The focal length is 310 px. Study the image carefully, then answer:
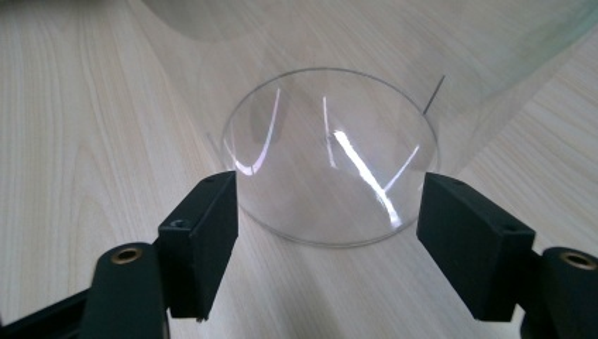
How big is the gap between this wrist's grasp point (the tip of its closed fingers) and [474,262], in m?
0.054

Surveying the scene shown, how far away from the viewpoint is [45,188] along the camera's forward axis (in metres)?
0.180

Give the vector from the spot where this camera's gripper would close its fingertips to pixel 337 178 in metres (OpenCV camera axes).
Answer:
(0.015, -0.001, 0.072)

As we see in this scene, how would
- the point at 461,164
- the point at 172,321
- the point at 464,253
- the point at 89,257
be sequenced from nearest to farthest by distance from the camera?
the point at 464,253 → the point at 172,321 → the point at 89,257 → the point at 461,164

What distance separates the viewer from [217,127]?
206 mm

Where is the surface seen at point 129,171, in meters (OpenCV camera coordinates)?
(-0.104, 0.001, 0.187)

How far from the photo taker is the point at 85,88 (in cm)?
22.8

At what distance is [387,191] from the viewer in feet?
0.592

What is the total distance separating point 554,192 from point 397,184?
93 mm

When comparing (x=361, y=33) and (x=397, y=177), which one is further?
(x=361, y=33)

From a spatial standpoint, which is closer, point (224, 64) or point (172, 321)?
point (172, 321)

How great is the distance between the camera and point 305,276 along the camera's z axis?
0.503 feet

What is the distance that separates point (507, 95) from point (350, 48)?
12.3cm

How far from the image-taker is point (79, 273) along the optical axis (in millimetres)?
153

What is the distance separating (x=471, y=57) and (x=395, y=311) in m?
0.213

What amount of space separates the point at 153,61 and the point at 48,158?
104 mm

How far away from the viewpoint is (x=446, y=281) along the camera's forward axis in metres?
0.152

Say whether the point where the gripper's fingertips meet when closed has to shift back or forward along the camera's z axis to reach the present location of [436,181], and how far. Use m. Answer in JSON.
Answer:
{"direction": "back", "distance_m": 0.023}

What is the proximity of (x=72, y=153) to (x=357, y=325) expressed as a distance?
198 mm

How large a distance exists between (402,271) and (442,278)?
0.020m

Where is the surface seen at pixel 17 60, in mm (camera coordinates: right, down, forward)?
(-226, -88, 245)

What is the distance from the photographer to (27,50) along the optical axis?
252 millimetres

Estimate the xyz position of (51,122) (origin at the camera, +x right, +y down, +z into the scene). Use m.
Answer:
(-0.170, -0.032, 0.209)

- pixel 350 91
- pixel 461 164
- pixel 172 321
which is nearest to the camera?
pixel 172 321

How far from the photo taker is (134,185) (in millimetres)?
181

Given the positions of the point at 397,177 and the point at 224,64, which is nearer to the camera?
the point at 397,177

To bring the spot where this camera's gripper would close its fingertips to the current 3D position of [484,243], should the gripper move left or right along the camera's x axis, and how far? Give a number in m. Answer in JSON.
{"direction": "right", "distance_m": 0.034}
